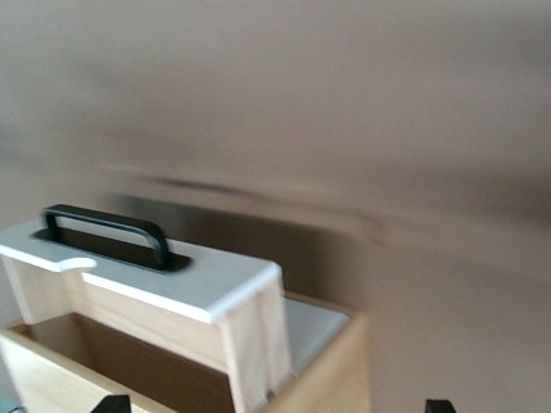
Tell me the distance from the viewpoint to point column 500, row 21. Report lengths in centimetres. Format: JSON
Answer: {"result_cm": 33.6}
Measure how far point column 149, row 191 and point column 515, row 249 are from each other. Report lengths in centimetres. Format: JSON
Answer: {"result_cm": 43.8}
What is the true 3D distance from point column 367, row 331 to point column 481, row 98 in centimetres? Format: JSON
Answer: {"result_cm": 26.5}
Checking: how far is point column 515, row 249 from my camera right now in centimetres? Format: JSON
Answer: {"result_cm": 38.5}
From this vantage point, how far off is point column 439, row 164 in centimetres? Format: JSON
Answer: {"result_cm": 39.8}
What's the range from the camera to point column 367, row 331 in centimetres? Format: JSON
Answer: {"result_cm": 50.9}
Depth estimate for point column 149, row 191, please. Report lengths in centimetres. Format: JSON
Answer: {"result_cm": 64.1}
